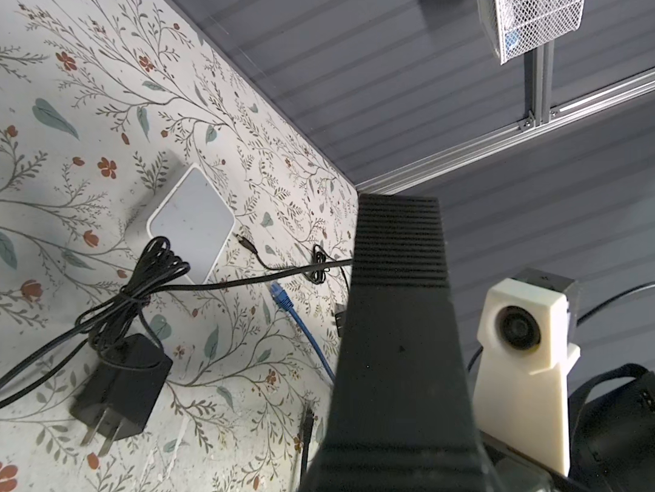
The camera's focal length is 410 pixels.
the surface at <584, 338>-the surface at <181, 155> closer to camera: surface at <181, 155>
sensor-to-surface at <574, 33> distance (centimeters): 64.4
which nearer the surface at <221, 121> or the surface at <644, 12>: surface at <221, 121>
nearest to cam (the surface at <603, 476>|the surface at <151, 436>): surface at <603, 476>
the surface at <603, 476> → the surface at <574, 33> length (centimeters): 70.4
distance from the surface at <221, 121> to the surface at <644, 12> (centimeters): 73.2
